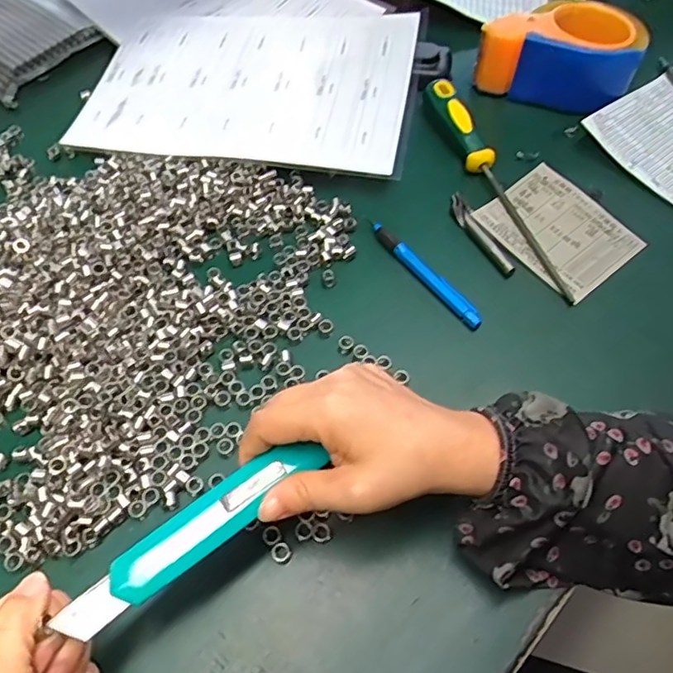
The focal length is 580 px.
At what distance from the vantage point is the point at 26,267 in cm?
43.3

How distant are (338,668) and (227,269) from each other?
282 mm

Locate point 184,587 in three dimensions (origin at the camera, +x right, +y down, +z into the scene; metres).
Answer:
(-0.087, 0.144, 0.336)

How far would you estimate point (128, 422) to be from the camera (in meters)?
0.380

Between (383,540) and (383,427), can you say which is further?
(383,540)

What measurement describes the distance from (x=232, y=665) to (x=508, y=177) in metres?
0.456

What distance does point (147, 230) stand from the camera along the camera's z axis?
459 mm

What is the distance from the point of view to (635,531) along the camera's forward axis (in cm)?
30.3

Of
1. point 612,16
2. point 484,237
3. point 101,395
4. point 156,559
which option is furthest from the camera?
point 612,16

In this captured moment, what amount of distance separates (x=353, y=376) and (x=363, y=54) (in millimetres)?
392

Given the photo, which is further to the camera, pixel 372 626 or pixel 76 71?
pixel 76 71

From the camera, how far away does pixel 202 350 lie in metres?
0.414

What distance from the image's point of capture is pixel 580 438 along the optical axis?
11.86 inches

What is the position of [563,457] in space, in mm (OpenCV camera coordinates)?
(114, 61, 292)

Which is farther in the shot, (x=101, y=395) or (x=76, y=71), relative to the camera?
(x=76, y=71)

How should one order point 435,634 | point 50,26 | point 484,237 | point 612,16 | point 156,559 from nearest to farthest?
point 156,559, point 435,634, point 484,237, point 612,16, point 50,26

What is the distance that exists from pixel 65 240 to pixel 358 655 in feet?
1.166

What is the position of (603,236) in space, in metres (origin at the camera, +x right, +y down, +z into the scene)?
(0.217, -0.082, 0.475)

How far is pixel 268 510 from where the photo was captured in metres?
0.293

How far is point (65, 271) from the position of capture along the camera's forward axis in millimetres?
432

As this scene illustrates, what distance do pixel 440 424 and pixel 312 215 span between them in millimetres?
245

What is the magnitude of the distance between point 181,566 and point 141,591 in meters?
0.020

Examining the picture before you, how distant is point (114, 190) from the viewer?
1.576 feet
